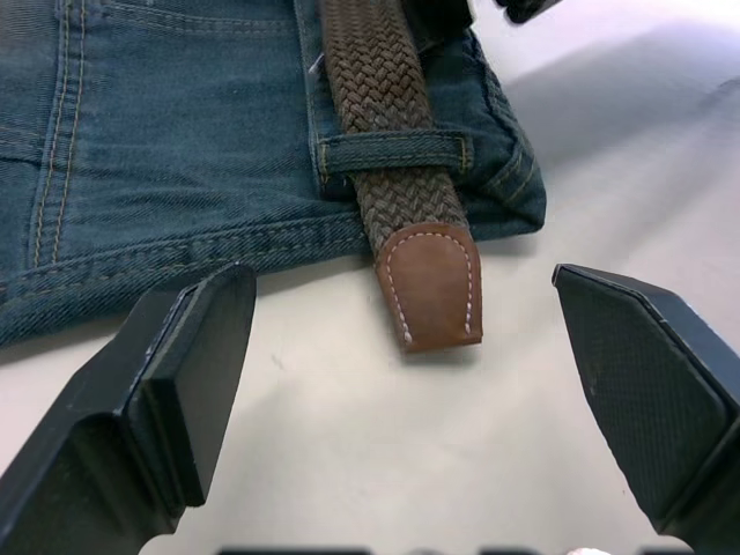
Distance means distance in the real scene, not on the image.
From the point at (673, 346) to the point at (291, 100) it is 167 mm.
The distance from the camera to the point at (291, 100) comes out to 188 mm.
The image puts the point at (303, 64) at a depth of 192 mm.
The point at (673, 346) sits 65 mm from the camera.
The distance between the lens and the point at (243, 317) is 92 mm.
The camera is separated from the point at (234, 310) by 84 mm.
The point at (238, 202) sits 153 mm from the camera.
